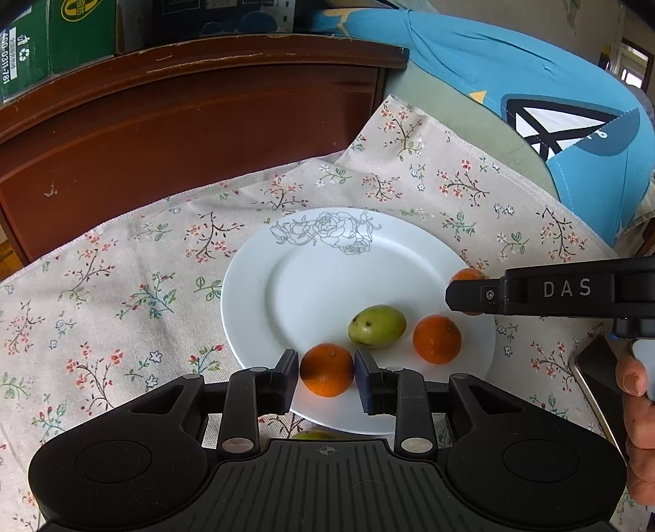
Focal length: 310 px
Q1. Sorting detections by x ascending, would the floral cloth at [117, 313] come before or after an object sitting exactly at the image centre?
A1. before

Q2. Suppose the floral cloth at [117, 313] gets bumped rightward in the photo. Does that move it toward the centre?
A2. yes

